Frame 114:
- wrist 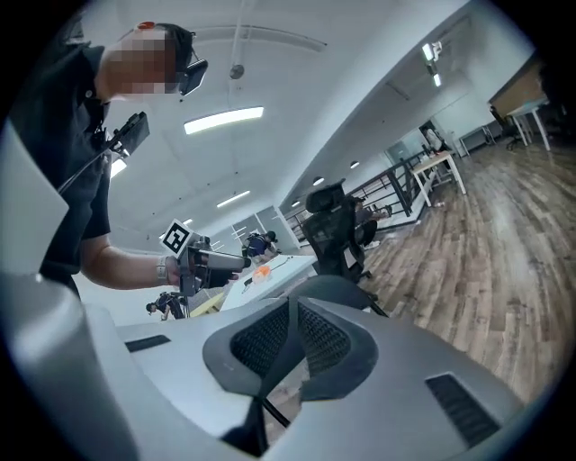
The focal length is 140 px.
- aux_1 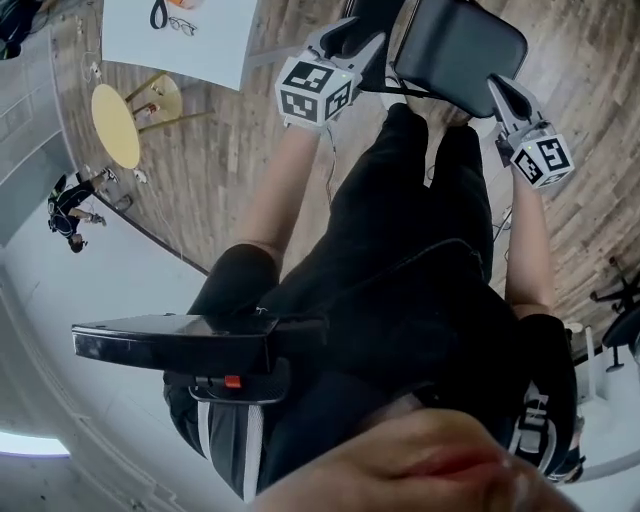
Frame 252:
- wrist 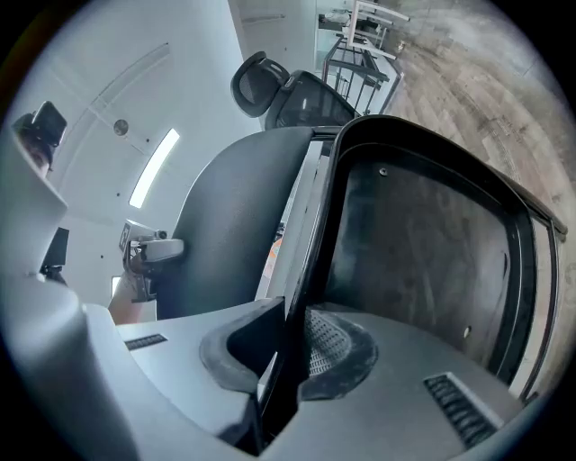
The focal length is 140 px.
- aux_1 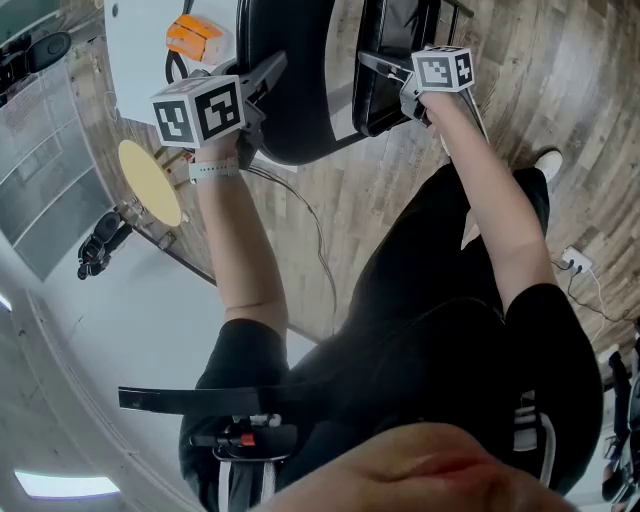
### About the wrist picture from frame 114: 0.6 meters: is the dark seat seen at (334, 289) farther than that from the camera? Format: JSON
{"value": false}

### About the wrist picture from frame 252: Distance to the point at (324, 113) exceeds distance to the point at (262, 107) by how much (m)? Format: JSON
{"value_m": 0.07}

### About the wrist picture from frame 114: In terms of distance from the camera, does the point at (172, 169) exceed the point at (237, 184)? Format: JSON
{"value": false}

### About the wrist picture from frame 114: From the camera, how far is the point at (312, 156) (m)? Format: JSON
{"value_m": 2.97}

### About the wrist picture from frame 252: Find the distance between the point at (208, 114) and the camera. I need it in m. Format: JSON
{"value_m": 2.19}

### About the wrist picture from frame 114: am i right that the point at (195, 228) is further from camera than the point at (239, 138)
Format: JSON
{"value": true}

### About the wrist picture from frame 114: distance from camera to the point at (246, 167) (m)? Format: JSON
{"value_m": 4.16}

